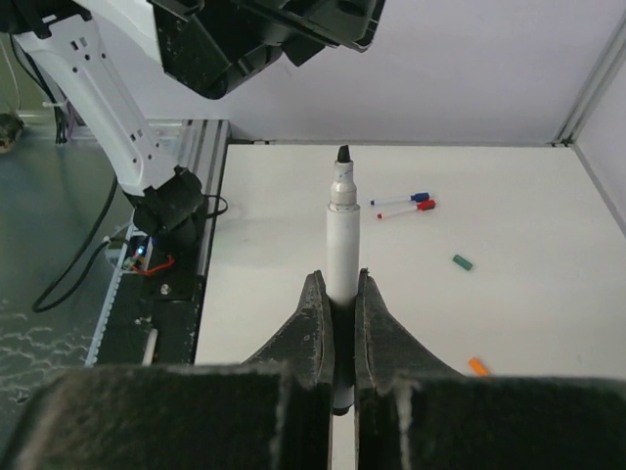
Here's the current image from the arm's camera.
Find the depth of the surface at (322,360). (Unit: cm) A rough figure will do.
Looks like 8 cm.

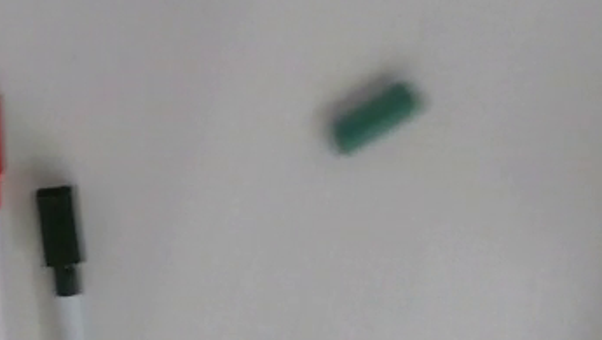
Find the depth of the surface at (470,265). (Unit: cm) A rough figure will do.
Looks like 28 cm.

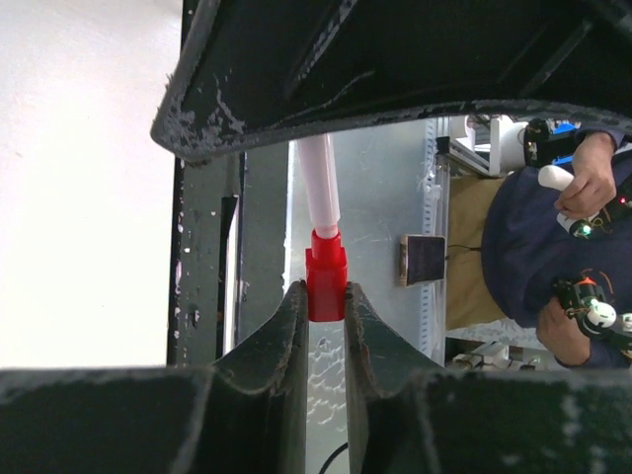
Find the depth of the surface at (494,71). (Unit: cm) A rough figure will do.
Looks like 8 cm.

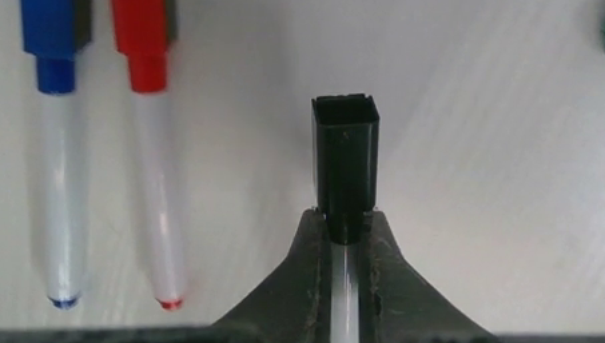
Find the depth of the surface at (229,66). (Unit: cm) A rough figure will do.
Looks like 15 cm.

